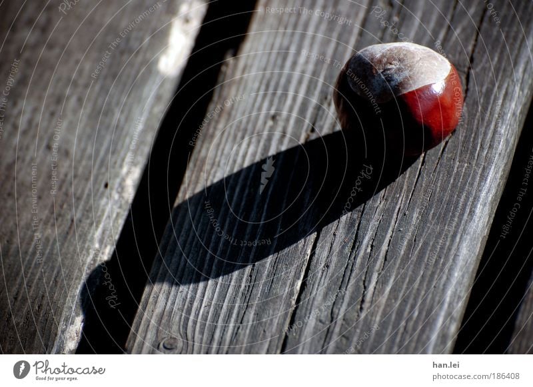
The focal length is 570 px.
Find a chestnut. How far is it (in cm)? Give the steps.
Pixel: (400, 95)
Edges: (337, 82), (461, 110)
Span in pixels = sqrt((461 - 337)^2 + (110 - 82)^2) = 127 px
Physical span ≈ 3.1 cm
Distance from the camera = focal length * physical span / span in pixels = 570 * 3.1 / 127 = 13.9 cm
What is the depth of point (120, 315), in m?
0.157
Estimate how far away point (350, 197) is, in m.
0.152
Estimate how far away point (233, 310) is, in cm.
15.0
